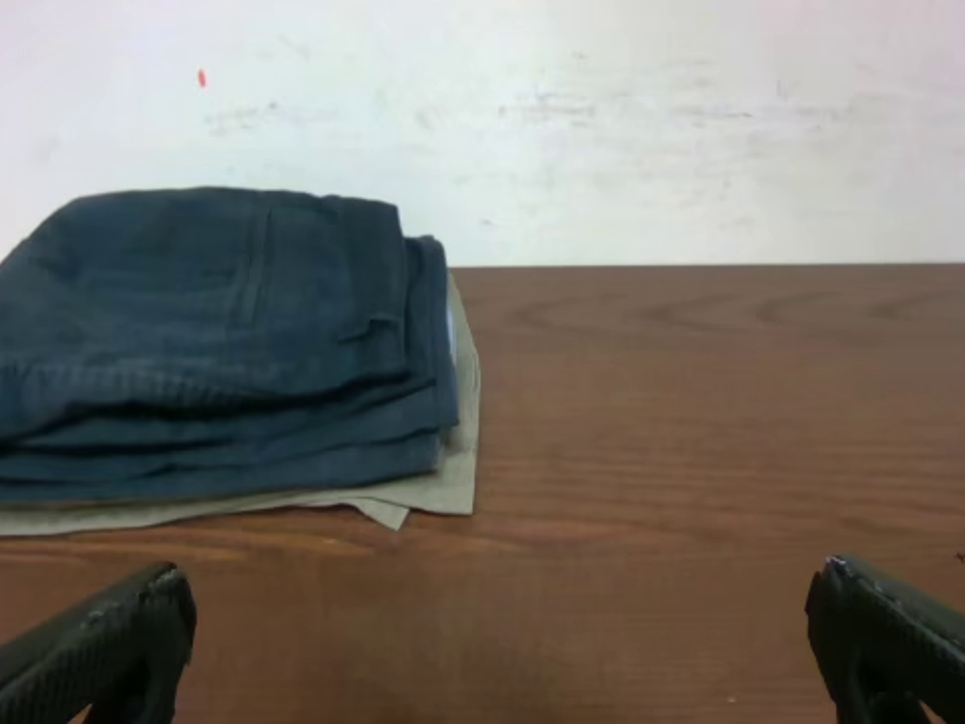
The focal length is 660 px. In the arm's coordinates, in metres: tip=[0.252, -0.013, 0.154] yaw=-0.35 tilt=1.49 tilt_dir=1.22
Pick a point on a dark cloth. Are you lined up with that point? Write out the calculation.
Dark cloth: pixel (198, 354)
Going straight down, the gripper lands: below the image
Offset right in the image ≈ -0.151 m
Offset up in the image ≈ 0.218 m
Image right, in the arm's axes = (cos(yaw), sin(yaw)) = (cos(-0.35), sin(-0.35)) = (0.939, -0.343)
Image up, in the arm's axes = (-sin(yaw), cos(yaw)) = (0.343, 0.939)
Move = offset right * image right + offset up * image up = -0.151 * (0.939, -0.343) + 0.218 * (0.343, 0.939) = (-0.067, 0.256) m
Target = tip + move = (0.252, -0.013) + (-0.067, 0.256) = (0.185, 0.243) m
Length of the move = sqrt((-0.067)^2 + 0.256^2) = 0.265 m
Lined up (within 0.02 m)? 0.265 >= 0.02, so no
